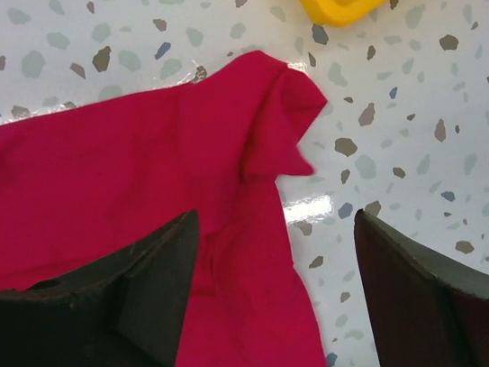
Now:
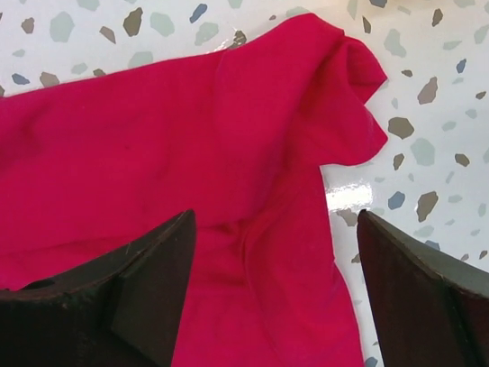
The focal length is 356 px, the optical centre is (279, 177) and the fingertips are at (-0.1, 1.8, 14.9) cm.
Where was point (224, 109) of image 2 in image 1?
[189, 137]
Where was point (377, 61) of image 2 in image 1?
[319, 90]
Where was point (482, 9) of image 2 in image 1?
[407, 46]
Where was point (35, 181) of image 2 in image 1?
[9, 208]
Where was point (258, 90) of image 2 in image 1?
[219, 119]
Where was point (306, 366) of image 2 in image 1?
[273, 366]
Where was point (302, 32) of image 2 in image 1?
[251, 67]
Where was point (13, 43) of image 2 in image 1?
out of view
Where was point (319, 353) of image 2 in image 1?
[284, 353]
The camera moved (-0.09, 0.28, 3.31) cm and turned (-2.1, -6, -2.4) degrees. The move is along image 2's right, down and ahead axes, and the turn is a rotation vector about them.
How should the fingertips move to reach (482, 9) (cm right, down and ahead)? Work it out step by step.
Match in image 1: (407, 46)
Lens distortion: small
Corrected for the turn = (407, 46) rotated by (2.1, 6, 2.4) degrees = (459, 31)
Shift in x = 459 − 482 = -23 px
Pixels from centre = 459 − 279 = 180 px
Depth = (focal length × move right − pixels from centre × move ahead) ÷ shift = (356 × (-0.09) − 180 × 3.31) ÷ (-23) = (-32.04 − 595.8) ÷ (-23) = -627.84 ÷ (-23) = 27.3 cm
Right of the camera ≈ 15.8 cm
Down from the camera ≈ -13.1 cm
Offset = (right, down, depth) − fingertips = (15.8, -13.1, 27.3) − (-0.1, 1.8, 14.9) = (15.9, -14.9, 12.4) cm
Between the fingers? no
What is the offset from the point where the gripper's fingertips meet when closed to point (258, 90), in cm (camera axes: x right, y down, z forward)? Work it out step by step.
Match in image 1: (219, 119)
Lens distortion: small
Corrected for the turn = (219, 119) rotated by (2.1, 6, 2.4) degrees = (259, 105)
Shift in y = 105 − 90 = 15 px
Pixels from centre = 105 − 177 = -72 px
Depth = (focal length × move down − pixels from centre × move ahead) ÷ shift = (356 × 0.28 − (-72) × 3.31) ÷ 15 = (99.68 − (-238.32)) ÷ 15 = 338 ÷ 15 = 22.5 cm
Right of the camera = (x − centre x) × depth ÷ focal length = (258 − 279) × 22.5 ÷ 356 = -1.3 cm
Down from the camera = (y − centre y) × depth ÷ focal length = (90 − 177) × 22.5 ÷ 356 = -5.5 cm
Offset = (right, down, depth) − fingertips = (-1.3, -5.5, 22.5) − (-0.1, 1.8, 14.9) = (-1.2, -7.3, 7.6) cm
Between the fingers? no
